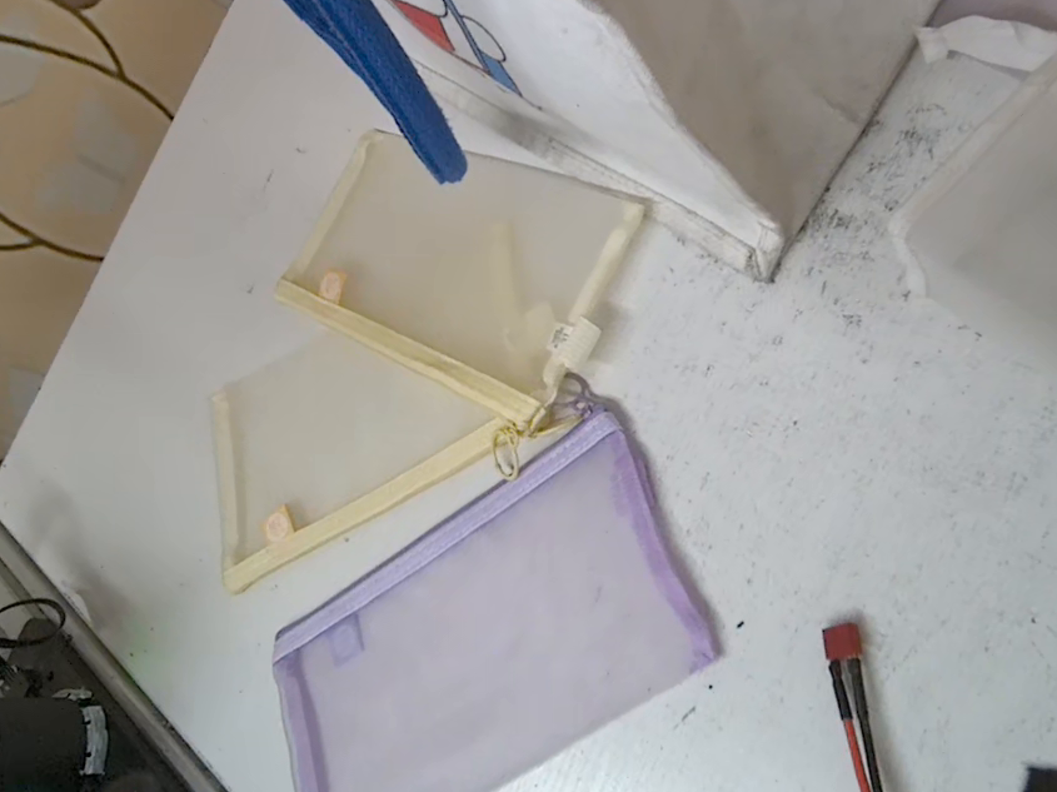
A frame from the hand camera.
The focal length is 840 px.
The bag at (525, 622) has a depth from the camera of 15 inches.
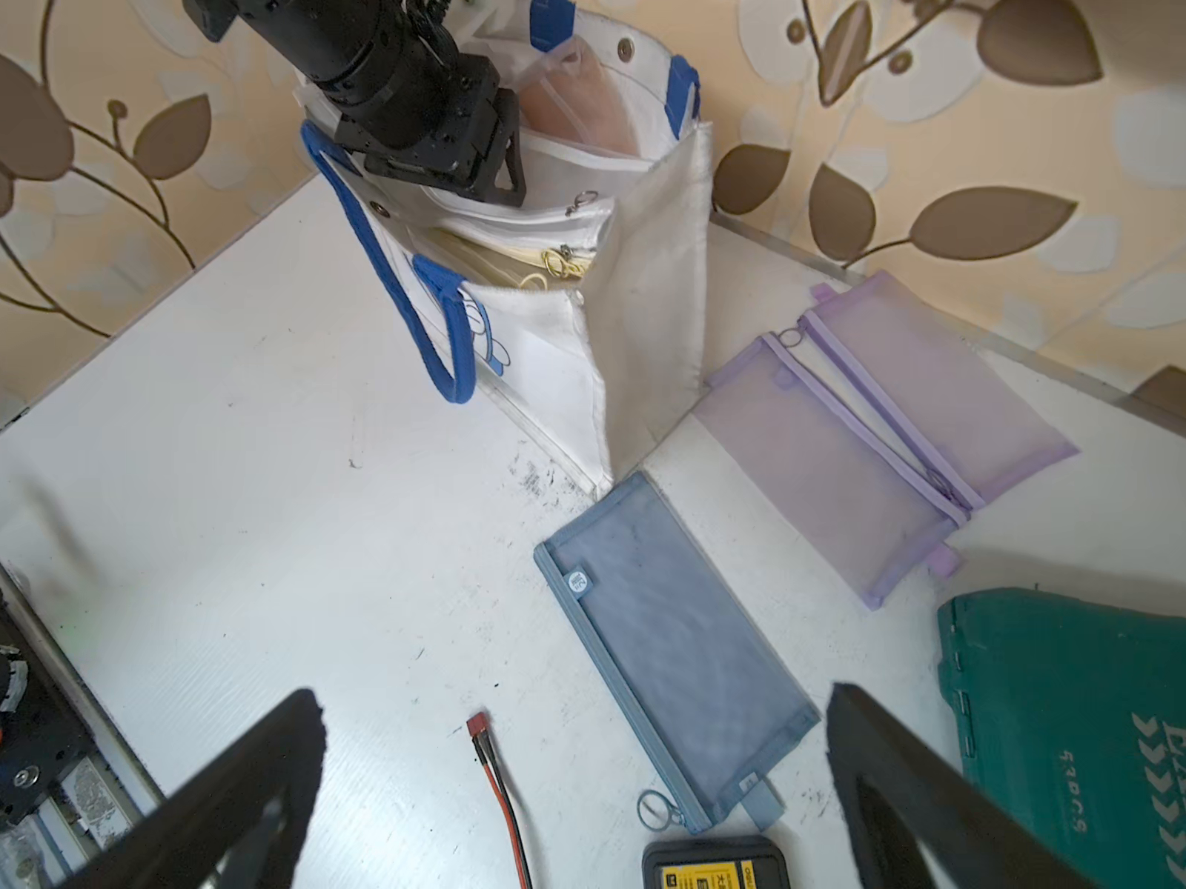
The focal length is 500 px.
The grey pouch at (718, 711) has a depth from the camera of 15 inches.
